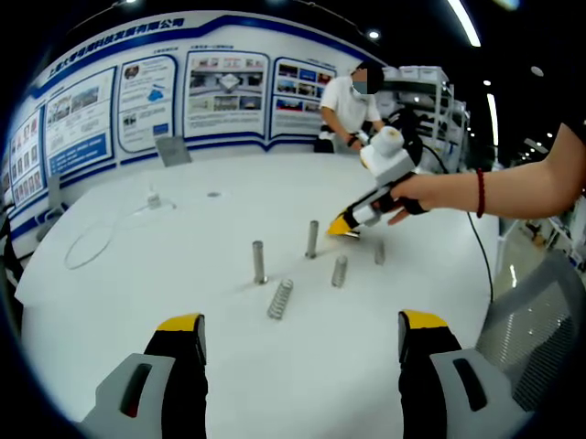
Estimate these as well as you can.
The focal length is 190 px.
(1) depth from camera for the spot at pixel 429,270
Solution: 26 centimetres
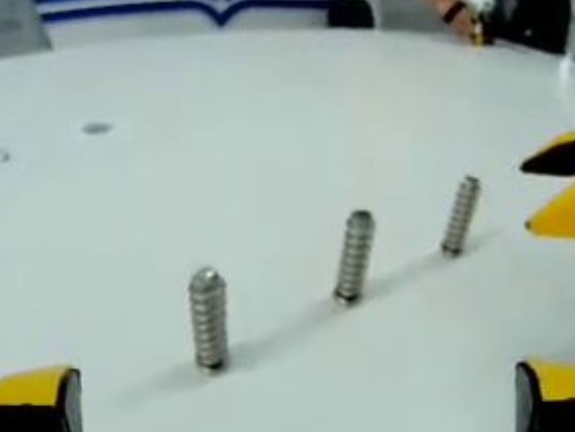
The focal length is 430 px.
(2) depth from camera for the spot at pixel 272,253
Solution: 28 centimetres
